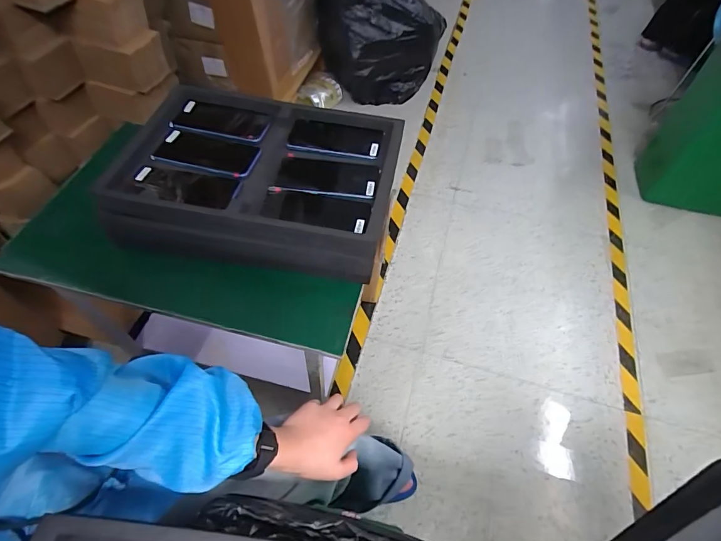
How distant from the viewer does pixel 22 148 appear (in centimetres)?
88.9

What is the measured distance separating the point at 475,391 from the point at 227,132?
849mm

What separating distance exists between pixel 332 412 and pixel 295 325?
188mm

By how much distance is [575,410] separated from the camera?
1.026 meters

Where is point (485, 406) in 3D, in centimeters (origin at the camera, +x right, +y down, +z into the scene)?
(32.2, 35.1, 101.7)

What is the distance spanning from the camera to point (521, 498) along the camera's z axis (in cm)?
91.2

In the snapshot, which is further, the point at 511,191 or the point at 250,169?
the point at 511,191

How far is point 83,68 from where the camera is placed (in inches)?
34.27

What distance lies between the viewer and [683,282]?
1221 millimetres

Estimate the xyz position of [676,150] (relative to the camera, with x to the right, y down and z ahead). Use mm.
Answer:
(1106, -419, 1376)

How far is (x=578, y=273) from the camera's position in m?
1.237

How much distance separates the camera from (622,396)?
1043 mm

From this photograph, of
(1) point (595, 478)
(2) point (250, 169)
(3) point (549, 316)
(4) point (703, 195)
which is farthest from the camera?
(4) point (703, 195)

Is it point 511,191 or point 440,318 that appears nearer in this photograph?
point 440,318

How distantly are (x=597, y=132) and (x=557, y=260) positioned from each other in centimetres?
75.3

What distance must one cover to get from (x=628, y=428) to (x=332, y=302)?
2.958 feet

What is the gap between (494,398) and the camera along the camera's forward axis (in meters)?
1.029

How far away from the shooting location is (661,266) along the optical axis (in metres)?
1.265

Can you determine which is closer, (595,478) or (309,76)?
(595,478)

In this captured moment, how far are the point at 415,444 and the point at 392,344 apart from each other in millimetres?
263

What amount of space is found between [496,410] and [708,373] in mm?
626

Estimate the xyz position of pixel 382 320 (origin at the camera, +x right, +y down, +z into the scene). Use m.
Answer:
(0.063, 0.144, 1.136)

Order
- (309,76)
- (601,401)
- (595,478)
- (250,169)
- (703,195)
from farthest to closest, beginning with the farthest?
(309,76) > (703,195) > (601,401) > (595,478) > (250,169)
